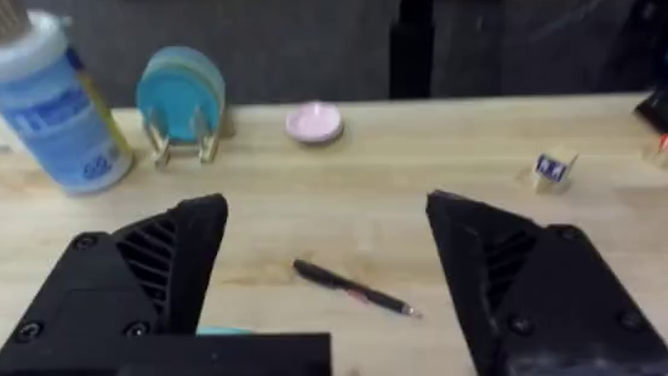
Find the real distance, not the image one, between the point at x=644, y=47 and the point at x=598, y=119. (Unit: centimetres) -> 198cm
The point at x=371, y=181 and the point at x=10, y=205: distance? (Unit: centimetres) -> 49cm
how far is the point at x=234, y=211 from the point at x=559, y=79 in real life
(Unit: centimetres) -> 194cm
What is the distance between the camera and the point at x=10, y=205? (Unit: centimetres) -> 60cm
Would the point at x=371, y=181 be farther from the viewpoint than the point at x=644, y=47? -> No
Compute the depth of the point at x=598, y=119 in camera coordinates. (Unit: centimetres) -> 62cm
